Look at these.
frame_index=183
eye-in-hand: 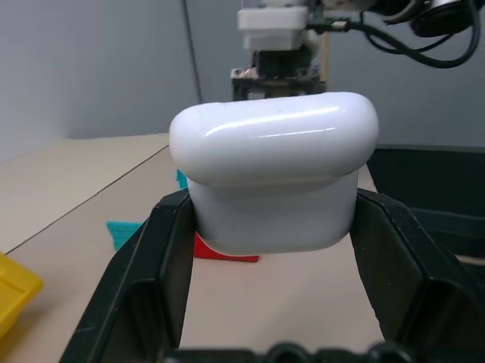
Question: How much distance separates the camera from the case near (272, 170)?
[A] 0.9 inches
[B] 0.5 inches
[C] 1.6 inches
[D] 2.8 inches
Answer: D

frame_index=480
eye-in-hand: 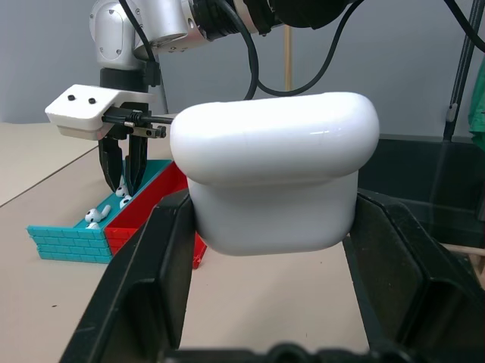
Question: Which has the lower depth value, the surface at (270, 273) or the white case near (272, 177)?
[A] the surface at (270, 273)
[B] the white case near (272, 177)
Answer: B

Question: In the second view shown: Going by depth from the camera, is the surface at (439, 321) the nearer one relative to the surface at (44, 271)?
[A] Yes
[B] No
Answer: A

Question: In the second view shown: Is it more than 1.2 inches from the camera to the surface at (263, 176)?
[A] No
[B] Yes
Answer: B

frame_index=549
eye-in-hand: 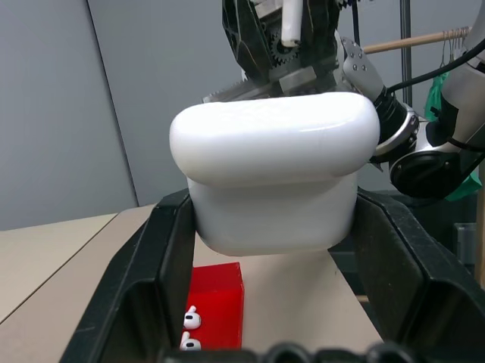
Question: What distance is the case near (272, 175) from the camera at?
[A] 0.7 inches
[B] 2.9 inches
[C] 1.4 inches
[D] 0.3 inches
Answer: B

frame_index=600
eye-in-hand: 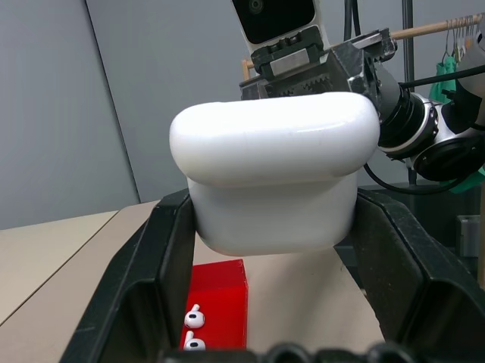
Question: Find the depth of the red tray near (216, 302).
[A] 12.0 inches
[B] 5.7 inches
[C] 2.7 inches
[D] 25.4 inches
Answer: A

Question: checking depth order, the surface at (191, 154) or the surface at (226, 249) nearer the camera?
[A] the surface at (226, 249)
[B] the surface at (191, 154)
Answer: B

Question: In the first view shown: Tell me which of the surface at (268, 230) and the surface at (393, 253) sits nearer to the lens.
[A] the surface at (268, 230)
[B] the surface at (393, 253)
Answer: B

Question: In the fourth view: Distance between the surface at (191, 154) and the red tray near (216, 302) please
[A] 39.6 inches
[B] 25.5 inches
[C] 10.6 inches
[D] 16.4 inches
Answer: C

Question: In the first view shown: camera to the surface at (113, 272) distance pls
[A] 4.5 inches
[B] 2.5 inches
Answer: B

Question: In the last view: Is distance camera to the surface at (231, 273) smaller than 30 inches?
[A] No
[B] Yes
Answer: B

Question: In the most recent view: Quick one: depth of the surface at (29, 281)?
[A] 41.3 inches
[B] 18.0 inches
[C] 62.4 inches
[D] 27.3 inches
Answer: B

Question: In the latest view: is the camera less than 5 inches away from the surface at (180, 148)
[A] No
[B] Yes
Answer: B

